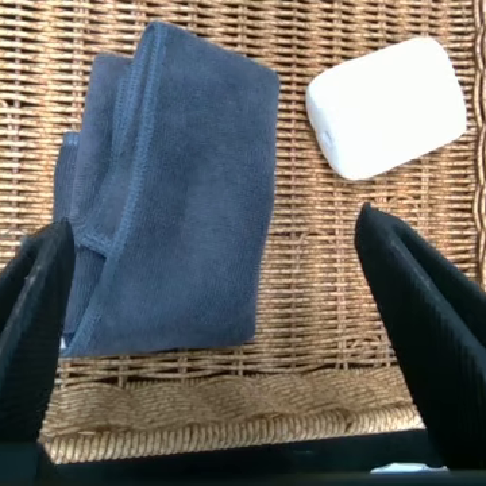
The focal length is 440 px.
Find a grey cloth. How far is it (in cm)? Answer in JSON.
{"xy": [165, 169], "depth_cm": 18.0}
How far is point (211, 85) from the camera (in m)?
0.189
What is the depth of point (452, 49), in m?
0.265
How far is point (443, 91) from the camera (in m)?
0.228
